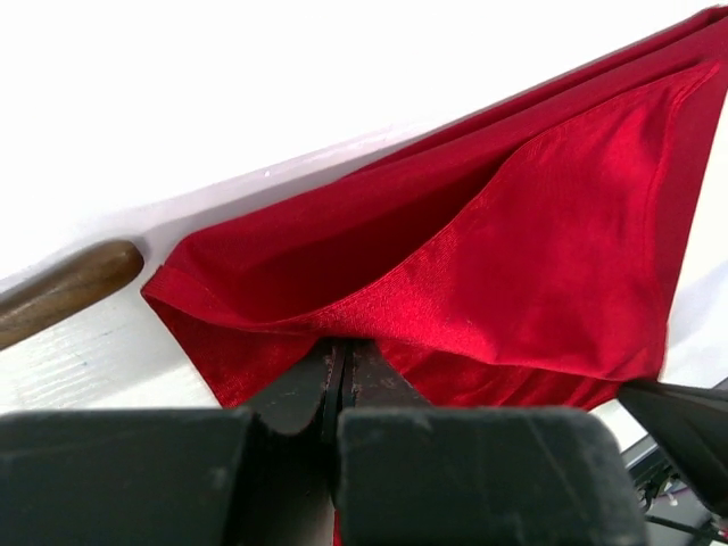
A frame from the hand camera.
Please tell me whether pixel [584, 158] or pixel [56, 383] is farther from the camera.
pixel [584, 158]
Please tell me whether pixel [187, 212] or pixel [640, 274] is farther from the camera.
pixel [640, 274]
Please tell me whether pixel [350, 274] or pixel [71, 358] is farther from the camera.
pixel [350, 274]
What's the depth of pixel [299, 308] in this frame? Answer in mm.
149
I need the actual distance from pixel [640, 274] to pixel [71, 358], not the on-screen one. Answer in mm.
265
